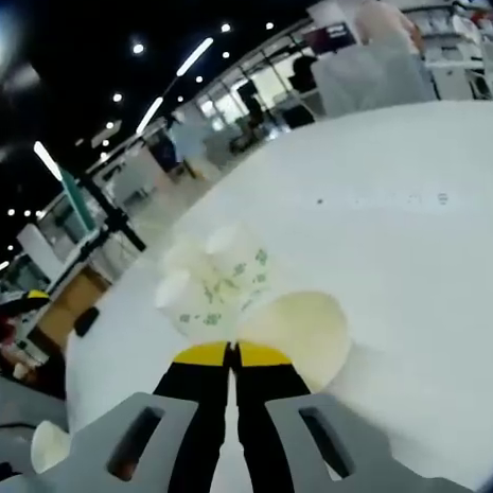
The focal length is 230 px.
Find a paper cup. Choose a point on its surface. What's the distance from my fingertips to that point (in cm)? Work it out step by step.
Where the fingertips would meet: pixel (248, 334), depth ~ 12.8 cm
Paper cup: pixel (198, 312), depth ~ 20.9 cm
Forward = object depth - fingertip depth = 20.9 - 12.8 = 8.1 cm
Right of the fingertips ~ -4.1 cm
Down from the fingertips ~ 1.2 cm
Straight-line distance = sqrt(forward**2 + right**2 + down**2) = sqrt(8.1**2 + (-4.1)**2 + 1.2**2) = 9.2 cm
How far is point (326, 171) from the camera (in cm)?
42.1
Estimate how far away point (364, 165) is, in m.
0.35
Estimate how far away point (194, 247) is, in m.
0.27
